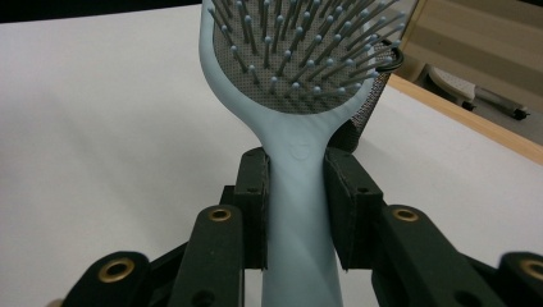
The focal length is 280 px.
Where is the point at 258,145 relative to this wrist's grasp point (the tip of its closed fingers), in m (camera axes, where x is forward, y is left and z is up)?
(0.158, 0.021, 0.014)

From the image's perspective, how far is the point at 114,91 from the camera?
11.78 inches

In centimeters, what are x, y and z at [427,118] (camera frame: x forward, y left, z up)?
(34.9, -19.7, 4.4)

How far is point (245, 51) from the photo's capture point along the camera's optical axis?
0.280 ft

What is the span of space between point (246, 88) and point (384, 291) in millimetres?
65

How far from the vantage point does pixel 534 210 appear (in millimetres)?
257

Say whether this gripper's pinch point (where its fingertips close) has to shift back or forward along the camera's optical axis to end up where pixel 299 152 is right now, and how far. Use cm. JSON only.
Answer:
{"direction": "back", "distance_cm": 2.8}

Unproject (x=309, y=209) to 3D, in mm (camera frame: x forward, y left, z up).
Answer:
(79, -11, -16)

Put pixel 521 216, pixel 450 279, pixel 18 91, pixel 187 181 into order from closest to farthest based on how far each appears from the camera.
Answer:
pixel 450 279
pixel 187 181
pixel 521 216
pixel 18 91

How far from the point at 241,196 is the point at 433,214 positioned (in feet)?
0.75

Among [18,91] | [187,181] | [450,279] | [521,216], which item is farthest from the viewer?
[18,91]

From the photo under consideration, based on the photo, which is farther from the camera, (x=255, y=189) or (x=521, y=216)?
(x=521, y=216)

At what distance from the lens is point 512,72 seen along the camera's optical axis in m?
1.10

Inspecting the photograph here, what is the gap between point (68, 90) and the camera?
0.29 meters

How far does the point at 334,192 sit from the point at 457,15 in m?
1.43

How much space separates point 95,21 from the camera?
16.55 inches

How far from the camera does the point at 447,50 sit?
122.9cm

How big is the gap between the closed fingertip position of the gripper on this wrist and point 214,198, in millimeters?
121

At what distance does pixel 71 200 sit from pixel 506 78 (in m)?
1.48

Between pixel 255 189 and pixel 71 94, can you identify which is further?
pixel 71 94

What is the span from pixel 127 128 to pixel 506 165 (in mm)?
395

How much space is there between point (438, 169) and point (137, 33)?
0.44 meters

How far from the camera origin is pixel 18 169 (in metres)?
0.21

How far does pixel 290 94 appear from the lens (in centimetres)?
8.6

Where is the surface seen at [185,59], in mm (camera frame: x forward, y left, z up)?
(374, 116, 126)

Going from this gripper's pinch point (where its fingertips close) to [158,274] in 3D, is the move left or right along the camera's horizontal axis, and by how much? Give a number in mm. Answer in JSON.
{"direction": "left", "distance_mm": 31}

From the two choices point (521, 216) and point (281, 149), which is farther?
point (521, 216)
